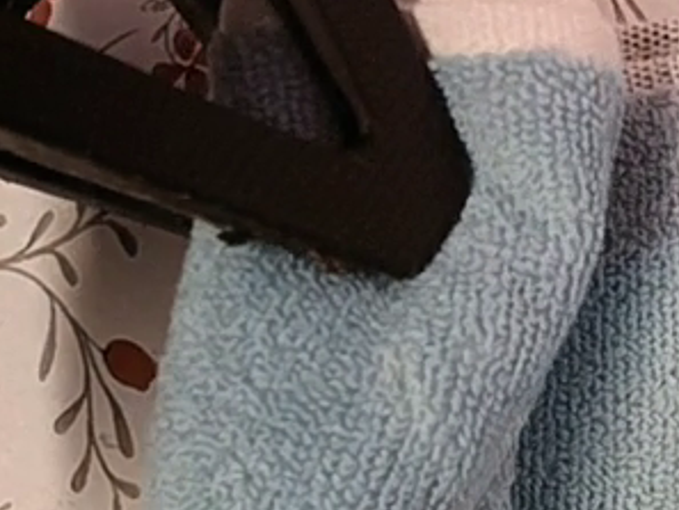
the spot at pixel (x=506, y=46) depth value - 9.5 centimetres
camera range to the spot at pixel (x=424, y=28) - 9.9 centimetres
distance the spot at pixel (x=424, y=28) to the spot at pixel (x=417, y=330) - 3.9 centimetres
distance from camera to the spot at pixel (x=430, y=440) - 8.6 centimetres
